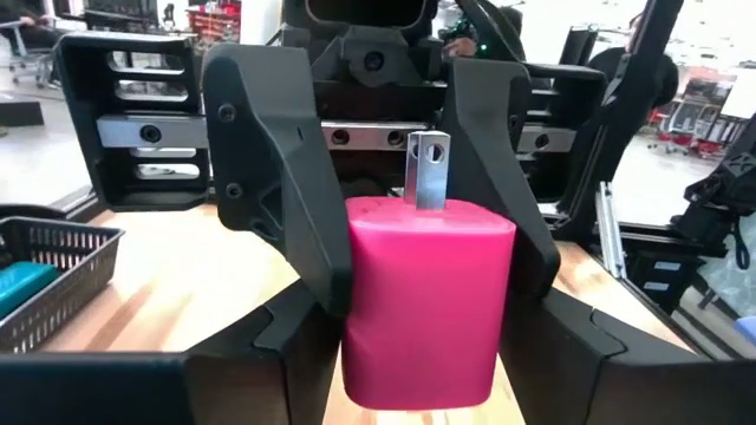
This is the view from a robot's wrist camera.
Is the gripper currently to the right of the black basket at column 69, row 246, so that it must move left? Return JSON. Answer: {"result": true}
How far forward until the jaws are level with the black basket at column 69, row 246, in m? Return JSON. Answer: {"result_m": 0.266}
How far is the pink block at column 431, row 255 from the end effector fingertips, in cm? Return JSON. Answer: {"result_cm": 3.5}
